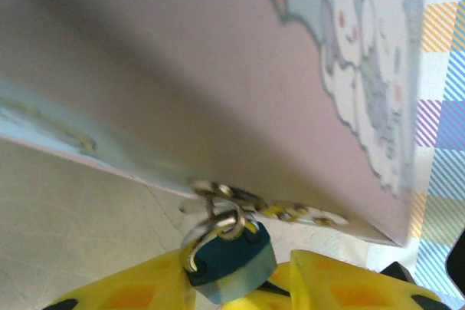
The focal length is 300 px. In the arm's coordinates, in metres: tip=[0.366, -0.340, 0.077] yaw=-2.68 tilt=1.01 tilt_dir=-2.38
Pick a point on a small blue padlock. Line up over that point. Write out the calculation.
Small blue padlock: pixel (230, 261)
Going straight down, the gripper lands at: (243, 265)
Error right in the picture ≈ -0.006 m
Error up in the picture ≈ 0.005 m
Picture right, in the arm's axes = (cos(yaw), sin(yaw)) = (cos(-2.68), sin(-2.68)) = (-0.895, -0.445)
Picture up, in the arm's axes = (-sin(yaw), cos(yaw)) = (0.445, -0.895)
Move = error right × picture right + error up × picture up = -0.006 × (-0.895, -0.445) + 0.005 × (0.445, -0.895) = (0.008, -0.002) m
Goal = tip + move = (0.366, -0.340) + (0.008, -0.002) = (0.374, -0.342) m
Length of the move = √(0.008² + (-0.002)²) = 0.008 m
Lined up to begin with (within 0.02 m)? 0.008 < 0.02, so yes
